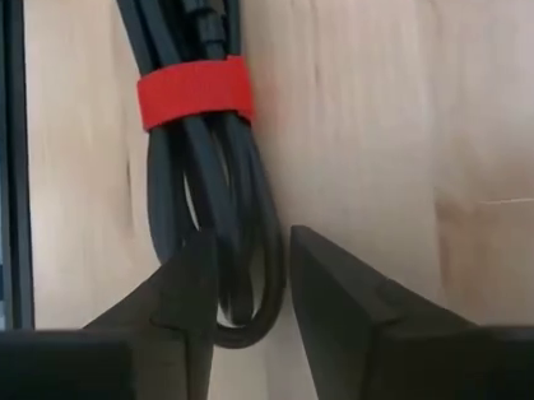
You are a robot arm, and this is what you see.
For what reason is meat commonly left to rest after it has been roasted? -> Resting allows the juices to redistribute, so that the meat remains moist when it is carved.
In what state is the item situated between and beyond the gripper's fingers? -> It is looped into a bundle and fastened together.
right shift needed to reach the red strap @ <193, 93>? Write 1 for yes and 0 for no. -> 0
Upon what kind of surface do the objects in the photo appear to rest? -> A light wooden surface
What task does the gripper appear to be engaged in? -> The gripper appears to be positioned to pick up a bundled black cable.
